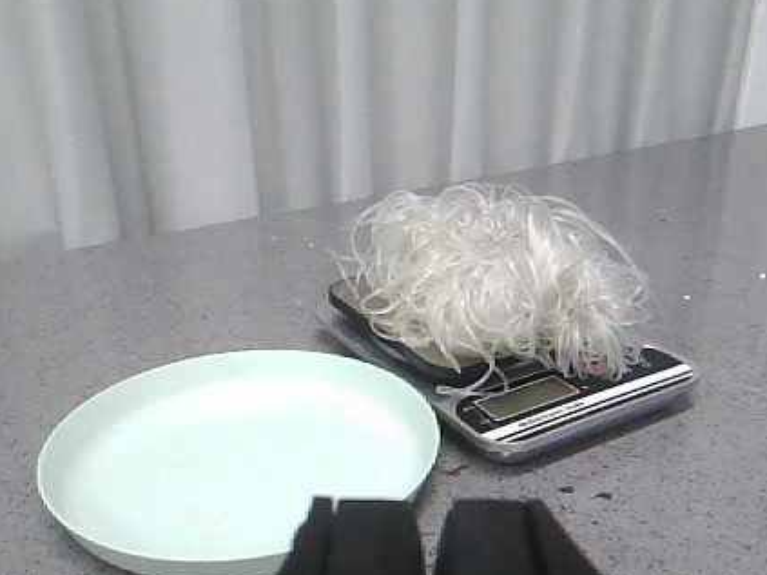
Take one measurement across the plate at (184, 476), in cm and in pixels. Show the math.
Actual span ≈ 17.6 cm
Edge pixels: (38, 466), (430, 466)
Apparent span = 430 - 38 = 392 px
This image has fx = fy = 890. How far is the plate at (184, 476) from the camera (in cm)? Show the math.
Distance = focal length · actual span / apparent span = 890 · 17.6 / 392 = 40.0 cm
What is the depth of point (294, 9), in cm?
78.4
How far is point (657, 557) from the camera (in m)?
0.377
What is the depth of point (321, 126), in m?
0.834
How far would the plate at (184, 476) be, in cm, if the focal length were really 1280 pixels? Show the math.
Distance = focal length · actual span / apparent span = 1280 · 17.6 / 392 = 57.5 cm
